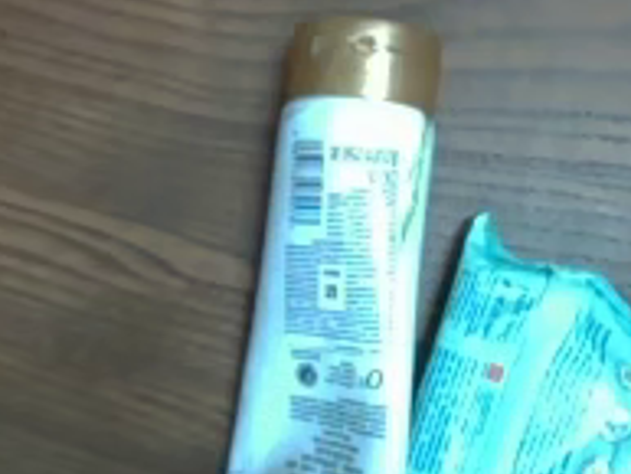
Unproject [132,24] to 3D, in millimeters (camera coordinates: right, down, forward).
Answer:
(-63, -72, 373)

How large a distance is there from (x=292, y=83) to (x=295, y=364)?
0.088 m

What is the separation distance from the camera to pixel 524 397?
33.7 cm

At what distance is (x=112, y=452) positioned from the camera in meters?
0.361

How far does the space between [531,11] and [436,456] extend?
0.156 m

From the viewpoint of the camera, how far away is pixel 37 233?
1.204 feet

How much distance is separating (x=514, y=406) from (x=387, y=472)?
49 millimetres

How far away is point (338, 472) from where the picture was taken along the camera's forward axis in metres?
0.322

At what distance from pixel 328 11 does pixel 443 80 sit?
0.150 feet

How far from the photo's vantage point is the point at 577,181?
0.368m

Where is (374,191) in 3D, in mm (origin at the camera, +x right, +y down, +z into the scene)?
(18, -13, 320)

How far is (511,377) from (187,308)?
4.40 inches

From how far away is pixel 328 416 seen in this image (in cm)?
32.5

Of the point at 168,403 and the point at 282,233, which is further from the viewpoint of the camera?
the point at 168,403

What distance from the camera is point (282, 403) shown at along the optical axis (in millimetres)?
333

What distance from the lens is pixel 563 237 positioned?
1.202 ft

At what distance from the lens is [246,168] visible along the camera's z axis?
369mm

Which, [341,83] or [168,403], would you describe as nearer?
[341,83]

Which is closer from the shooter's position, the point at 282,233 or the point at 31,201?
the point at 282,233

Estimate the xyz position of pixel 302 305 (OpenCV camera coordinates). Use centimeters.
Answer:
(-0.4, 2.1, 32.7)

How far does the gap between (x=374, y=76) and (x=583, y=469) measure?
0.140 m
